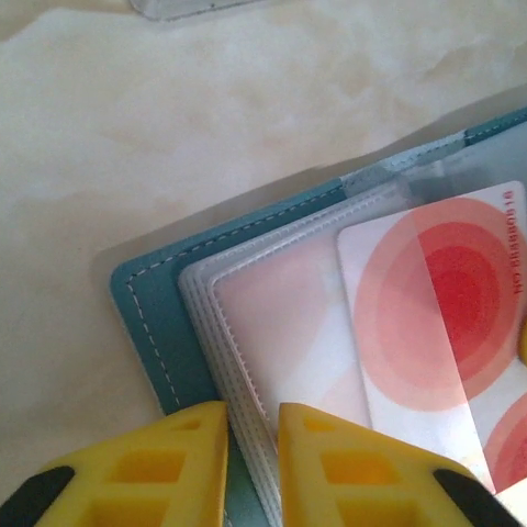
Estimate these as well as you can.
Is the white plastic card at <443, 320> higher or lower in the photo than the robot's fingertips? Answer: The white plastic card at <443, 320> is higher in the photo.
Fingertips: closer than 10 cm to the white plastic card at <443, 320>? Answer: yes
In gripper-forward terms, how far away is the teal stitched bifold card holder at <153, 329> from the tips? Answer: 0.5 cm in the pointing direction.
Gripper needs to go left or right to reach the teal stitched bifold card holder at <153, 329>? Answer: Easy: left.
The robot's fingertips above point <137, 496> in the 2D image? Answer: Yes.
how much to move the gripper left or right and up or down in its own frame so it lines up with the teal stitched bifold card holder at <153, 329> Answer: Go 2.1 cm left and 2.1 cm up.
